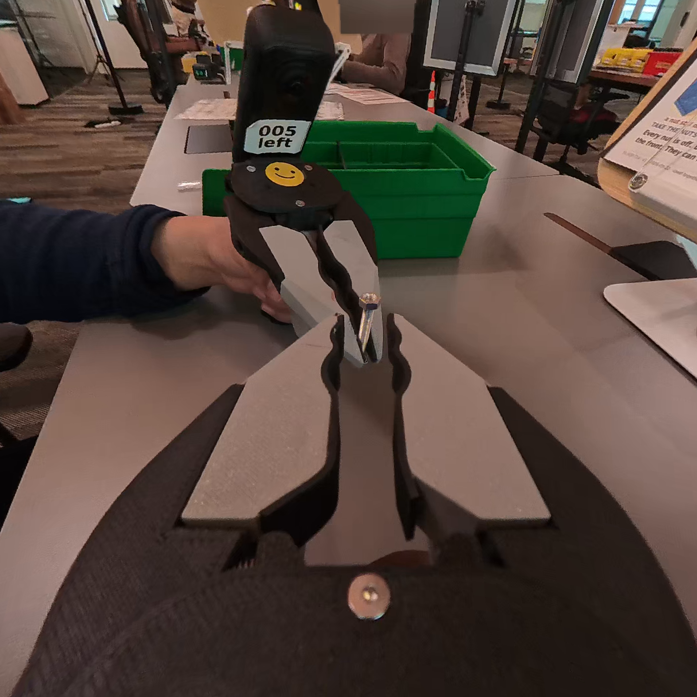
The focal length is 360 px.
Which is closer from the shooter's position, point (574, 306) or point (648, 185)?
point (648, 185)

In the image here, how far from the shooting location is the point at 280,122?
221 mm

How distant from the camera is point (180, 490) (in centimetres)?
6.9

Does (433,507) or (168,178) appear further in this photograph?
(168,178)

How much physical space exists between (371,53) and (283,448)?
1.88 metres

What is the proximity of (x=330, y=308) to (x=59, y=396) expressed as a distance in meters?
0.22

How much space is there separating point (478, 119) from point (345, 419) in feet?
18.25

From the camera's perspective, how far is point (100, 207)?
243.1cm

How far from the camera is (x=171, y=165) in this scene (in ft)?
2.21

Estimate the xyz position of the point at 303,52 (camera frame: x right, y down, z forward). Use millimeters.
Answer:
(-22, -148, 182)

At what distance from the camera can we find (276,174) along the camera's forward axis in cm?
24.1

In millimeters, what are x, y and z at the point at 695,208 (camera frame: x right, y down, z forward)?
(236, -94, 229)

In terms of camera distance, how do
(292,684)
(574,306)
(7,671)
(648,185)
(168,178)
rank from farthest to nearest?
(168,178)
(574,306)
(648,185)
(7,671)
(292,684)

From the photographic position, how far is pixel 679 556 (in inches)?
7.18

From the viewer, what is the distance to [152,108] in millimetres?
4546

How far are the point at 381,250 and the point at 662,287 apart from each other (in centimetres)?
31.0

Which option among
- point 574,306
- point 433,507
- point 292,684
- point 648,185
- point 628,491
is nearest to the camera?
point 292,684

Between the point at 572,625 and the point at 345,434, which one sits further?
the point at 345,434

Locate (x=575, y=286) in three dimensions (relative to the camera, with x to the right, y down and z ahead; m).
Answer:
(0.251, -0.067, 0.377)

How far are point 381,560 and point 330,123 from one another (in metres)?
0.51

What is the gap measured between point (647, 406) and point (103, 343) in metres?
0.44

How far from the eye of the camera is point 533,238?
1.521 ft

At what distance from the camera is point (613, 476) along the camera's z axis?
217 millimetres
